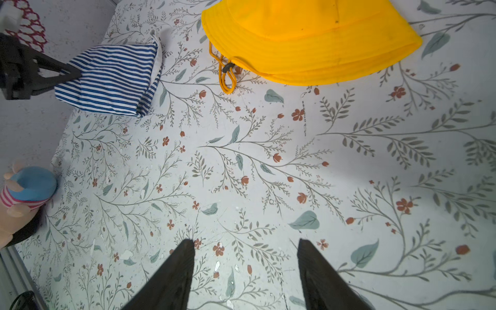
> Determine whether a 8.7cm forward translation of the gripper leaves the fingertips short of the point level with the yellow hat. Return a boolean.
True
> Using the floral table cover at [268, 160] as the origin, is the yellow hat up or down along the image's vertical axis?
Up
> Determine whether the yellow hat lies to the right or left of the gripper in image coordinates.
Right
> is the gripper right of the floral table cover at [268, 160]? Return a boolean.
False
